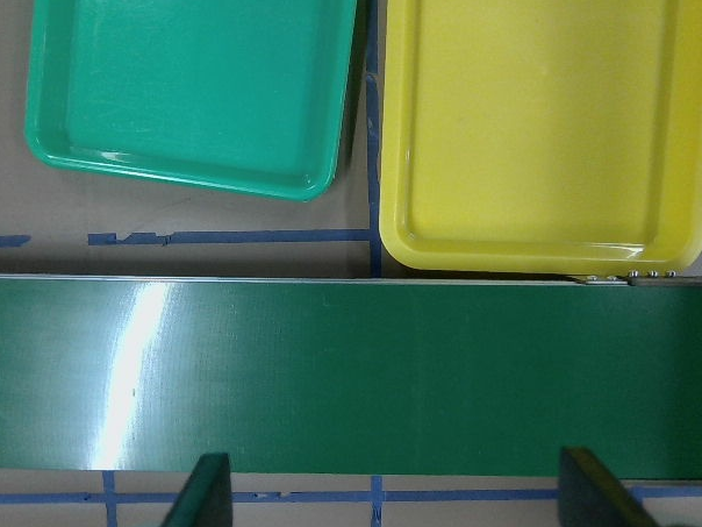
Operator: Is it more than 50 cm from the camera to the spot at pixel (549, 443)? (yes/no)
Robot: No.
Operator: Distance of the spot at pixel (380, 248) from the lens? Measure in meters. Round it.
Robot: Around 0.47 m.
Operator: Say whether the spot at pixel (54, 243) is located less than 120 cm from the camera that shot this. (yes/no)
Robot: Yes.
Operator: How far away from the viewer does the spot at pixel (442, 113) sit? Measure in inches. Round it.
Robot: Around 18 in.
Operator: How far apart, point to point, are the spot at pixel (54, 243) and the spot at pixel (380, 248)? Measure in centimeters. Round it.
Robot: Around 28 cm.
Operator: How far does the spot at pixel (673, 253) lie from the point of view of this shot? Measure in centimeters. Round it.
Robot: Around 44 cm.
